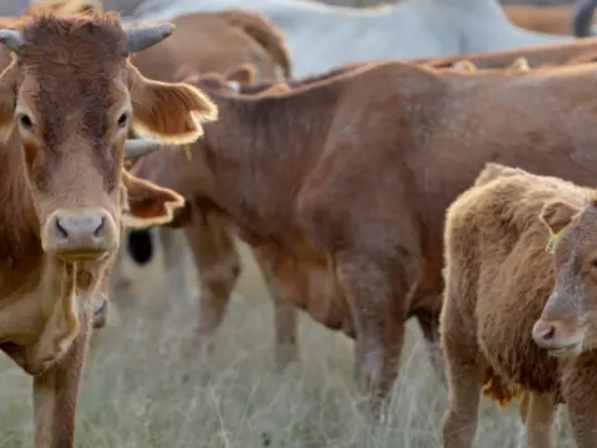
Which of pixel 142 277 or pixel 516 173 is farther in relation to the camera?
pixel 142 277

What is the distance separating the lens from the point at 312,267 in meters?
16.7

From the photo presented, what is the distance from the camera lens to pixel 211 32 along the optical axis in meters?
24.2

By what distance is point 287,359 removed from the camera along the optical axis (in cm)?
1833

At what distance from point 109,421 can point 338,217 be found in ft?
5.64

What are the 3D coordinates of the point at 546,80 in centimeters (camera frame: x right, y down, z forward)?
(122, -71, 1601)

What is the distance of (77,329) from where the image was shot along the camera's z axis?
1149 cm

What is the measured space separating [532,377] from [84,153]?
2.11m

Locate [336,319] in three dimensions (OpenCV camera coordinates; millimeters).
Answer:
(194, 484, 16484)

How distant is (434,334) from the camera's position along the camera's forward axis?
54.3 feet

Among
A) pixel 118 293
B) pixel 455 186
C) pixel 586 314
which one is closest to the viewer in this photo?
pixel 586 314

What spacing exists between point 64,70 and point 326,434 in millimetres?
4278

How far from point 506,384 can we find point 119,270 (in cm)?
1346

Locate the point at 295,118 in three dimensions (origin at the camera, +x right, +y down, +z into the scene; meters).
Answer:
(-0.02, -0.55, 16.86)

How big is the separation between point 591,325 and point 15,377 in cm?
782

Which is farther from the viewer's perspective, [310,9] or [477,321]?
[310,9]

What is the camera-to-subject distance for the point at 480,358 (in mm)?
12295

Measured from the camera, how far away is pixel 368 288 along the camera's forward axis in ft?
51.3

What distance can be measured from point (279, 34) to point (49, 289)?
45.0ft

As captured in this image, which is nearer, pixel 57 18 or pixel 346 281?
pixel 57 18

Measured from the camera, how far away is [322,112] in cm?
1667

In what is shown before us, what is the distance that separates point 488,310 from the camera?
11654 mm

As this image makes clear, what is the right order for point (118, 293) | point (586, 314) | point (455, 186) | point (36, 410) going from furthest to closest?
1. point (118, 293)
2. point (455, 186)
3. point (36, 410)
4. point (586, 314)
